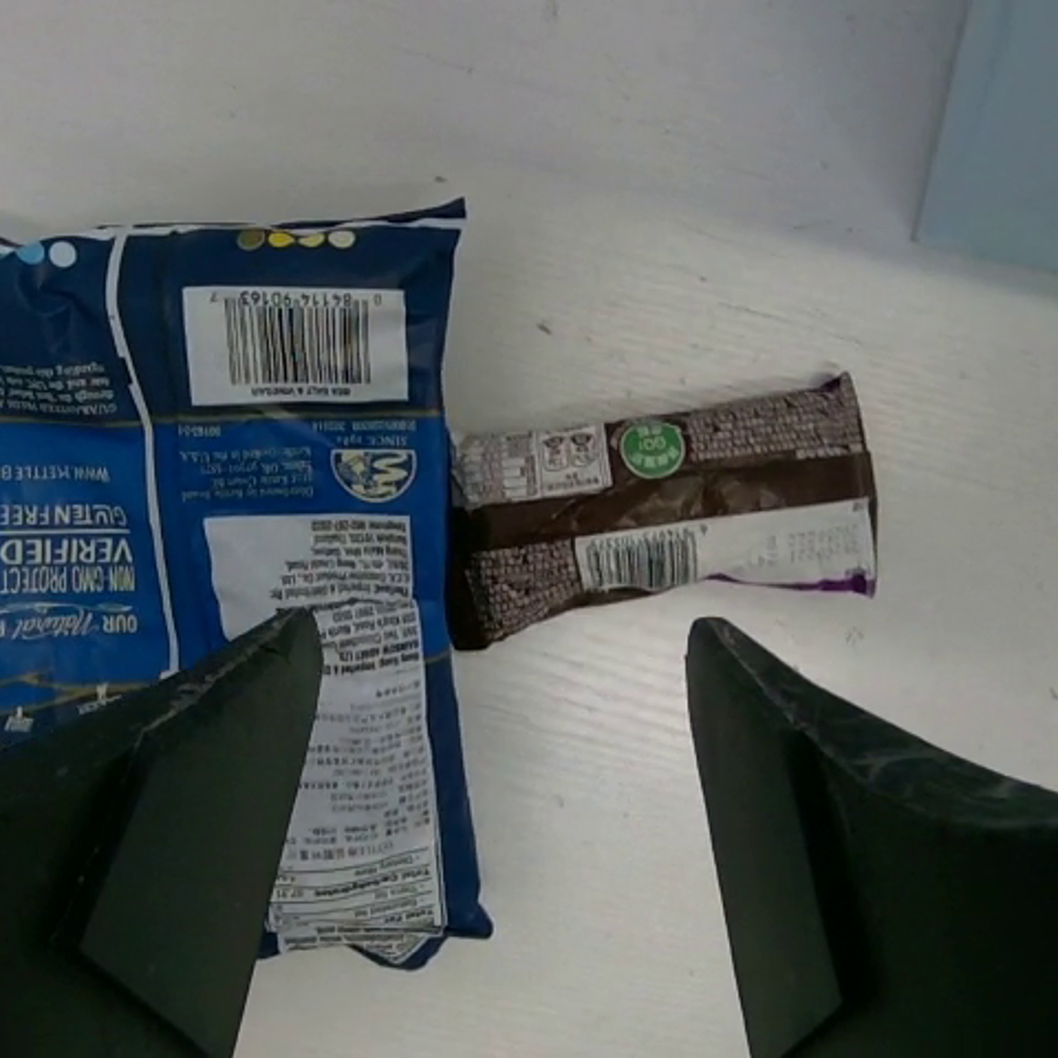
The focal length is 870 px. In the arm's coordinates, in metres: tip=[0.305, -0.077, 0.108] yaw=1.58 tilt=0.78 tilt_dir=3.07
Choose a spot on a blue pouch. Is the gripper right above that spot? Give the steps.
Blue pouch: at (166, 435)
Going straight down, the gripper lands at: (488, 569)
Offset right in the image: about -0.075 m
Offset up in the image: about 0.035 m
Image right, in the arm's axes = (cos(yaw), sin(yaw)) = (cos(1.58), sin(1.58)) = (-0.009, 1.000)
Image up, in the arm's axes = (-sin(yaw), cos(yaw)) = (-1.000, -0.009)
Move = offset right * image right + offset up * image up = -0.075 * (-0.009, 1.000) + 0.035 * (-1.000, -0.009) = (-0.034, -0.075) m
Target = tip + move = (0.305, -0.077) + (-0.034, -0.075) = (0.271, -0.152) m
Length of the move = sqrt((-0.034)^2 + (-0.075)^2) = 0.082 m
Lined up (within 0.02 m)? 0.082 >= 0.02, so no
